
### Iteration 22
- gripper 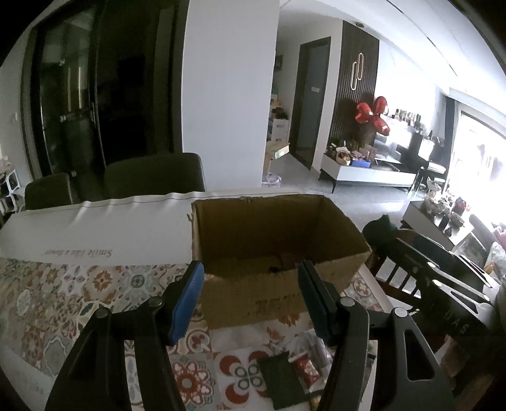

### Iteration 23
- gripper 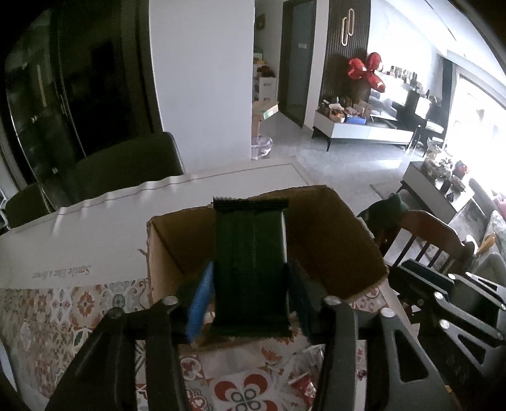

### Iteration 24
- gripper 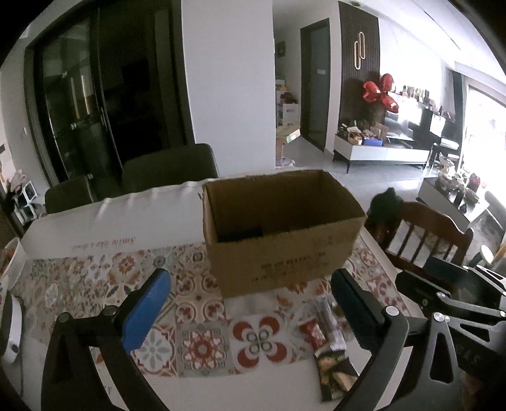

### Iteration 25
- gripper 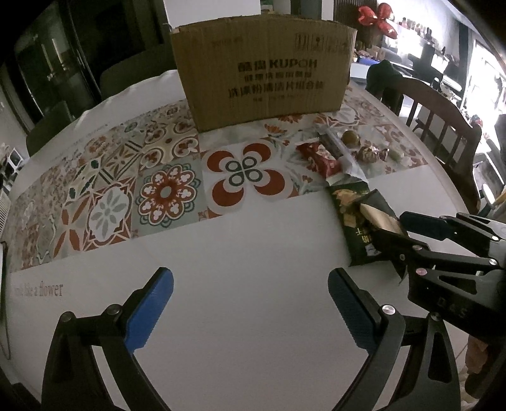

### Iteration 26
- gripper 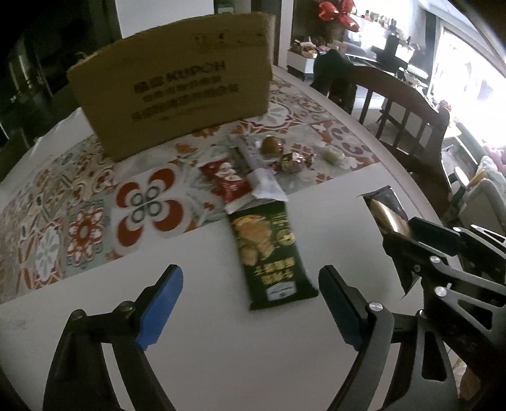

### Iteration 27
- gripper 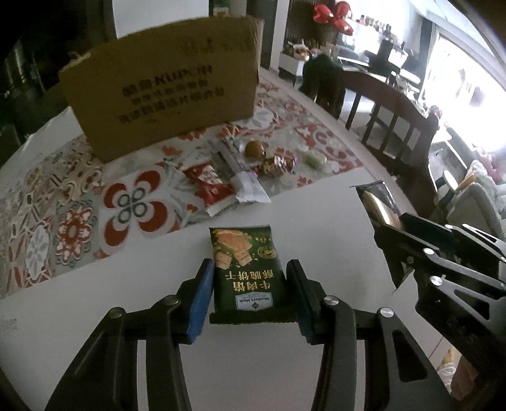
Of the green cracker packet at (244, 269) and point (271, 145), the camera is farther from point (271, 145).
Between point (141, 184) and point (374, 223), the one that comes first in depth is point (374, 223).
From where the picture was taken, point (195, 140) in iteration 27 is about 23.2 cm away.
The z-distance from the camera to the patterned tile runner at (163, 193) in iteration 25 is 20.6 cm.
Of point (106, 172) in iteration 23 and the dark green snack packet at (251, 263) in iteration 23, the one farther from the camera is point (106, 172) in iteration 23.
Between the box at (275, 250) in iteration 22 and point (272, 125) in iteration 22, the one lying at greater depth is point (272, 125) in iteration 22.
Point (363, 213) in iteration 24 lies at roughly 25.7 cm from the camera.
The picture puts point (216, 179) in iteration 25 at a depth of 20.8 cm.
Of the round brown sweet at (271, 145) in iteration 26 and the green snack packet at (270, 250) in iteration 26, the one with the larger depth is the round brown sweet.
